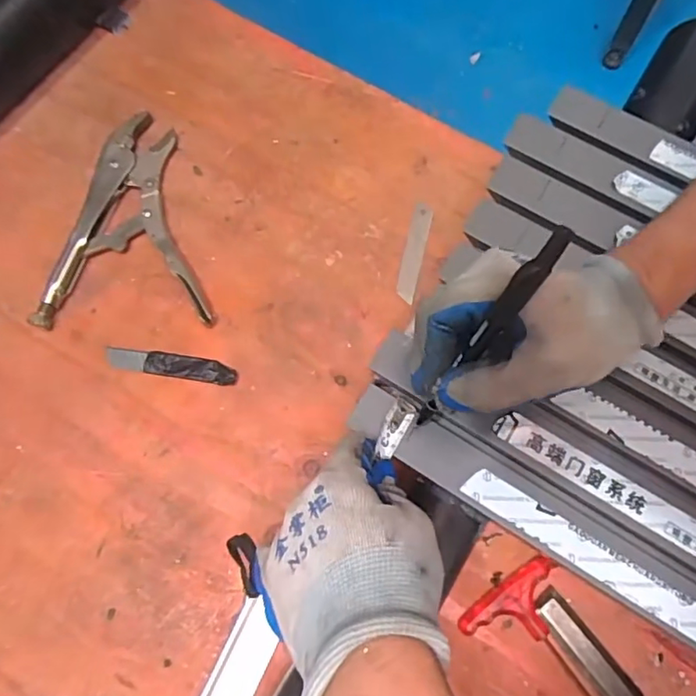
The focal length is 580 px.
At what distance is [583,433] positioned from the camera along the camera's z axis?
0.374 m

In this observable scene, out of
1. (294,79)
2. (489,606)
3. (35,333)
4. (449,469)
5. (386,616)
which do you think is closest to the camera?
(386,616)

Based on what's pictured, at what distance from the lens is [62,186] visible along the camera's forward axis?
1.772 feet

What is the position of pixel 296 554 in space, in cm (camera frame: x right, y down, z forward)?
(-2.6, 10.5, 29.3)

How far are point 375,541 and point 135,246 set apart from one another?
362mm

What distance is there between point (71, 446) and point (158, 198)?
0.740ft

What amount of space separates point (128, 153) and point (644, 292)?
44.6 centimetres

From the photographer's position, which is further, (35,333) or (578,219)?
(35,333)

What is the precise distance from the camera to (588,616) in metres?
0.421

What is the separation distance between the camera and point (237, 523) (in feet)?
1.462

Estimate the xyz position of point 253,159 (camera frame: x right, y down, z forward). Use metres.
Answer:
(-0.089, -0.178, 0.545)

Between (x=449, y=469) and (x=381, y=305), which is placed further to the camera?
(x=381, y=305)

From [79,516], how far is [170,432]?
92 mm

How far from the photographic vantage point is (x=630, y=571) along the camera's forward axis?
35.0 cm

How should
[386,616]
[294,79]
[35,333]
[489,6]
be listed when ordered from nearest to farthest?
[386,616]
[35,333]
[294,79]
[489,6]

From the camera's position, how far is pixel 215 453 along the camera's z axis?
463 millimetres

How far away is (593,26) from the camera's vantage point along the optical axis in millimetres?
1524

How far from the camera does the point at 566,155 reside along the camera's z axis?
1.442 ft

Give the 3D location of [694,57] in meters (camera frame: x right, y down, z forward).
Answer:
(0.294, -0.247, 0.489)

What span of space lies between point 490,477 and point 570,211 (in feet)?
0.666

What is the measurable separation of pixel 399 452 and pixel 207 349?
0.658 ft

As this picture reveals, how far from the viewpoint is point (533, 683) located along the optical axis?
411 millimetres

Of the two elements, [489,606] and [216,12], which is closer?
[489,606]
